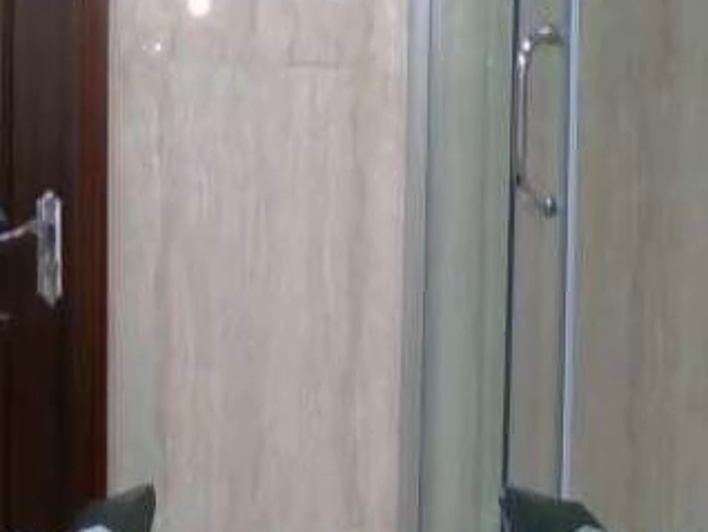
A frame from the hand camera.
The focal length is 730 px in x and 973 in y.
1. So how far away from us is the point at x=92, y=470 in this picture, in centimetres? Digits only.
116.9
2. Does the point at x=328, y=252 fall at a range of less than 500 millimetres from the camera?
No
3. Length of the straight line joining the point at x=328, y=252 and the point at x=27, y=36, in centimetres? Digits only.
61.3
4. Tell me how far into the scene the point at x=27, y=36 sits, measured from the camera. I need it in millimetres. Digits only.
1246
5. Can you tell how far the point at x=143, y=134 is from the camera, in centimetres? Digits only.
119.8
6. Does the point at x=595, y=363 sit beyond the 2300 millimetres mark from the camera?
No
